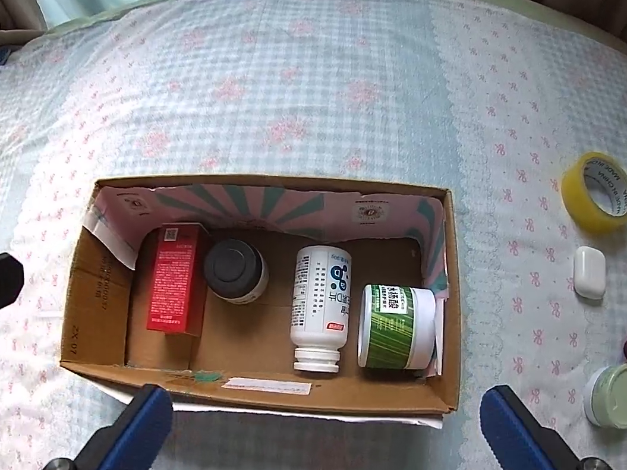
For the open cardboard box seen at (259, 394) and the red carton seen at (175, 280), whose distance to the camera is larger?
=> The red carton
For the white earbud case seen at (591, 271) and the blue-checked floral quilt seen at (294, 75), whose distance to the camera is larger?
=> The blue-checked floral quilt
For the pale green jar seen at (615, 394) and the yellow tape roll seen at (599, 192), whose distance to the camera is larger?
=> The yellow tape roll
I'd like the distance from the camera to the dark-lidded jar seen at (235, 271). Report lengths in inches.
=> 12.2 inches
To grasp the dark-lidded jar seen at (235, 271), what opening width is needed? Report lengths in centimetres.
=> 6.2 centimetres
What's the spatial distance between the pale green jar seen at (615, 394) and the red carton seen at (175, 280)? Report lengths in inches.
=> 17.7 inches
